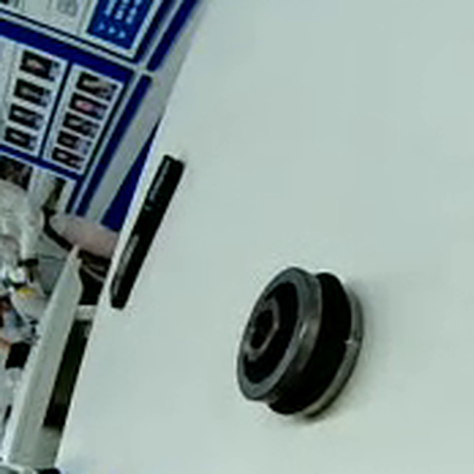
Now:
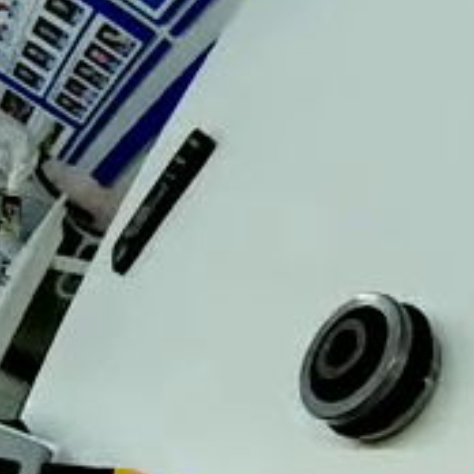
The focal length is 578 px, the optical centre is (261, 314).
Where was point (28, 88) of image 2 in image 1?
[22, 150]
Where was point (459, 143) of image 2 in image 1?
[367, 104]
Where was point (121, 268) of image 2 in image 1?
[118, 303]
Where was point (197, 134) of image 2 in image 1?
[167, 160]
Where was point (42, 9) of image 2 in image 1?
[18, 71]
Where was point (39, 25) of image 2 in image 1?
[19, 87]
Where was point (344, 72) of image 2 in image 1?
[277, 67]
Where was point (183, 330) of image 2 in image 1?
[169, 349]
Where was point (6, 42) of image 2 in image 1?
out of view
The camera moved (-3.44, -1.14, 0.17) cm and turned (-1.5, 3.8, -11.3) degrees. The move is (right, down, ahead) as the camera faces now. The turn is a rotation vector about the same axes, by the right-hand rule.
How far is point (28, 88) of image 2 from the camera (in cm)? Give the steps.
Match in image 1: (22, 150)
Lens distortion: too large to triangulate
Estimated depth ≈ 316.4 cm
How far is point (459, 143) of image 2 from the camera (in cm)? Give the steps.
Match in image 1: (367, 104)
Lens distortion: too large to triangulate
Estimated depth ≈ 21.0 cm
